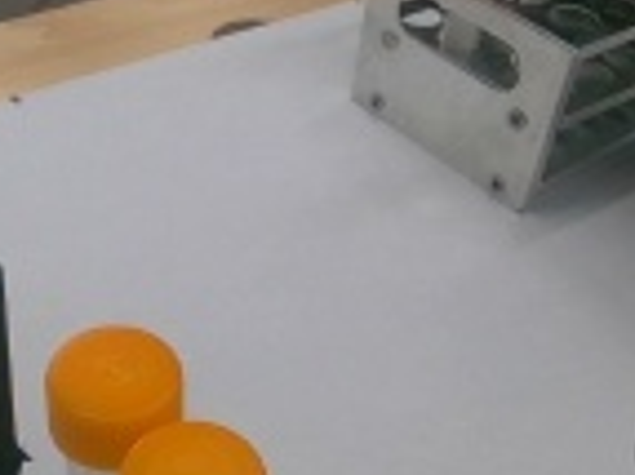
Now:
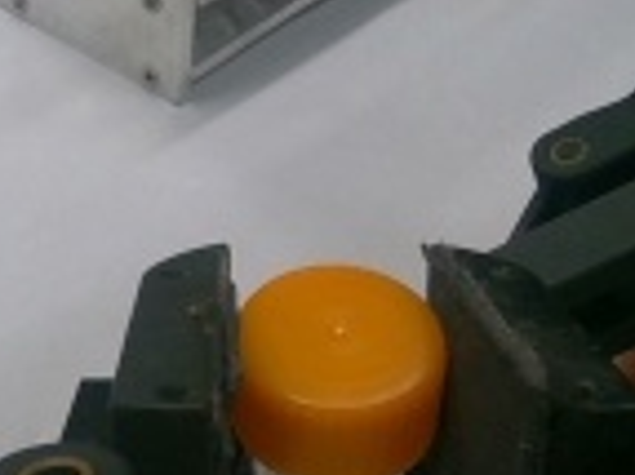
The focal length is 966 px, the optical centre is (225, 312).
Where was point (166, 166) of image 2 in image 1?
[511, 269]
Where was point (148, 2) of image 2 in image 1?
[513, 119]
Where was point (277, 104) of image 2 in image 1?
[612, 224]
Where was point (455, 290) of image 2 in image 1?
moved
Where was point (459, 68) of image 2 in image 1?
out of view
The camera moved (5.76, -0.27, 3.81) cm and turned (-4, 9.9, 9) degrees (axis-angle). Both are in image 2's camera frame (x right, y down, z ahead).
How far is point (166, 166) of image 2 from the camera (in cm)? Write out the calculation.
Match in image 1: (511, 269)
Lens distortion: small
Without the rotation = (511, 269) rotated by (4, -9.9, -9) degrees = (324, 174)
Parallax in x = 324 − 166 = 158 px
Pixels from centre = 324 − 225 = 99 px
Depth = (focal length × move right − pixels from centre × move ahead) ÷ parallax = (966 × 5.76 − 99 × 3.81) ÷ 158 = (5564.16 − 377.19) ÷ 158 = 5186.97 ÷ 158 = 32.8 cm
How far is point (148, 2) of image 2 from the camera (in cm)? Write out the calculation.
Match in image 1: (513, 119)
Lens distortion: small
Without the rotation = (513, 119) rotated by (4, -9.9, -9) degrees = (305, 26)
Parallax in x = 305 − 148 = 157 px
Pixels from centre = 305 − 225 = 80 px
Depth = (focal length × move right − pixels from centre × move ahead) ÷ parallax = (966 × 5.76 − 80 × 3.81) ÷ 157 = (5564.16 − 304.8) ÷ 157 = 5259.36 ÷ 157 = 33.5 cm
